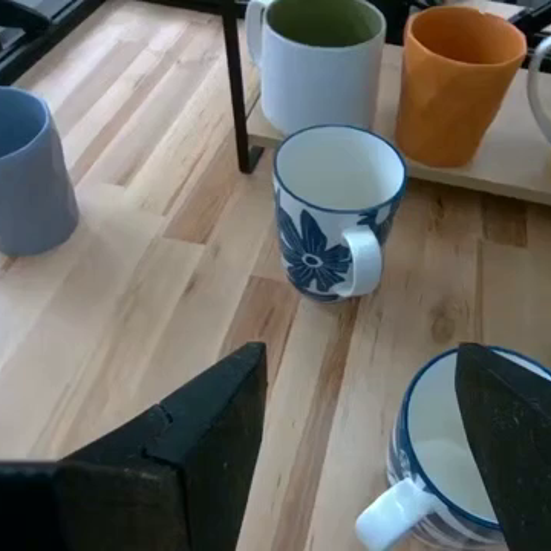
Question: Estimate the sideways and vertical offset of the orange mug @ (x=450, y=106) from the gripper's line of sight. Measure in centimeters.
Answer: right by 8.4 / up by 5.1

Question: How far should you strafe to line up with the low wooden tray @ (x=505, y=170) in centimeters?
Answer: right by 14.6

Question: would 15 cm of forward travel leave the gripper short of the orange mug @ (x=450, y=106)
Answer yes or no.
Answer: yes

Question: How far ahead of your fingertips is the low wooden tray, counting only the way the gripper faces in centimeters? Digits only.
Answer: 33.6

